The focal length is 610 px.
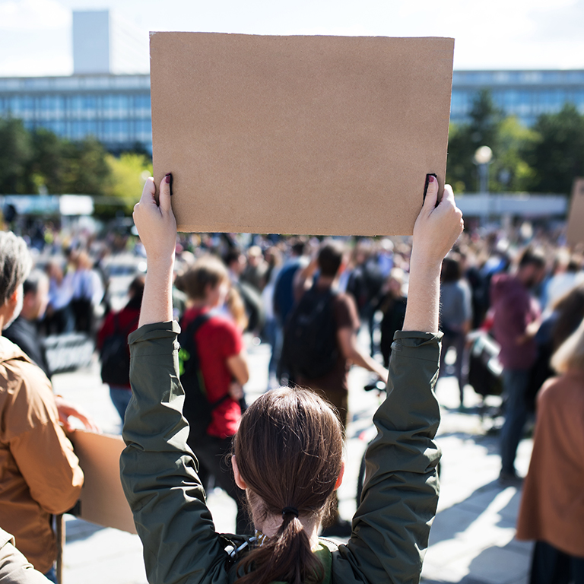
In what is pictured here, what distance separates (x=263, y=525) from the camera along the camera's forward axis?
1.30 metres

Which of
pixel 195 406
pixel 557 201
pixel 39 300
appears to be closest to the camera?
pixel 195 406

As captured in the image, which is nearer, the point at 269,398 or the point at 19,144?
the point at 269,398

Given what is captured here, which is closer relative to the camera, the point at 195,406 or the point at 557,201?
the point at 195,406

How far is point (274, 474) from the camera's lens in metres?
1.24

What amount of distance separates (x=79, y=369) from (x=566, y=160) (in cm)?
5642

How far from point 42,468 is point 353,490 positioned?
3.84 meters

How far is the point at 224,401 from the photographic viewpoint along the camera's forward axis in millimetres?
3400

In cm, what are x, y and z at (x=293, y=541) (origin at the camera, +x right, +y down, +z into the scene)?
(0, 49, 120)

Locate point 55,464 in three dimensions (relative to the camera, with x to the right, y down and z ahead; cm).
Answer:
(-70, 51, 179)

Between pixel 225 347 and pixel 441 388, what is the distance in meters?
5.65

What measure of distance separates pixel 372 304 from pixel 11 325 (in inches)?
347

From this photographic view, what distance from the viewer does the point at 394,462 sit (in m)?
1.29

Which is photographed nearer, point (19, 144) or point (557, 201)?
point (557, 201)

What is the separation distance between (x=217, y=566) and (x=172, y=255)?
68 cm

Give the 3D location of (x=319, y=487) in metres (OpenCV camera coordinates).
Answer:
(0.06, 0.41, 1.27)

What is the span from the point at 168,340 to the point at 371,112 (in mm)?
696

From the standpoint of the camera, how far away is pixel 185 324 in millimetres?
3668

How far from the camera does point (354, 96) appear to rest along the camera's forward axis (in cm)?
139

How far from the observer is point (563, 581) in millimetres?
3014

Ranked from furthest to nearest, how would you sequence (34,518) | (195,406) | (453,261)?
(453,261), (195,406), (34,518)

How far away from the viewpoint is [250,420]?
1301mm

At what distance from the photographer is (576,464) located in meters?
2.72
